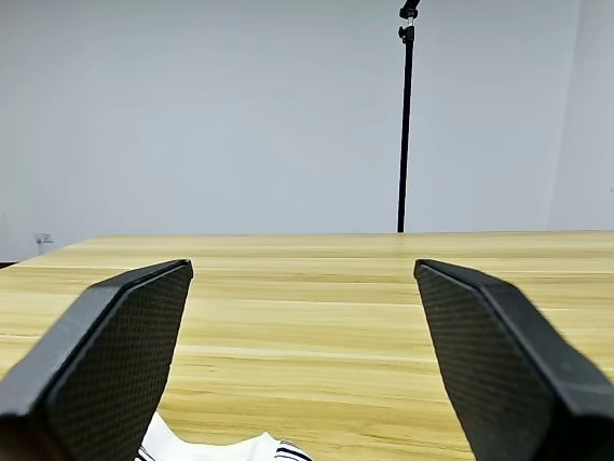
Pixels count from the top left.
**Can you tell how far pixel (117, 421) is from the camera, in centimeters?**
Approximately 6.4cm

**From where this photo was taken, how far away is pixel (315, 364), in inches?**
Approximately 13.6in

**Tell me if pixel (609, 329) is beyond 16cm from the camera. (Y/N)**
Y

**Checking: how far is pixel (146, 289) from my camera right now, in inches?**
Approximately 3.0in

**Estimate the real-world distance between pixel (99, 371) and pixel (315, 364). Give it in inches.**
Approximately 12.3in

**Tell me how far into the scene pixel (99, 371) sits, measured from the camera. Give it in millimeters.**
Approximately 60mm

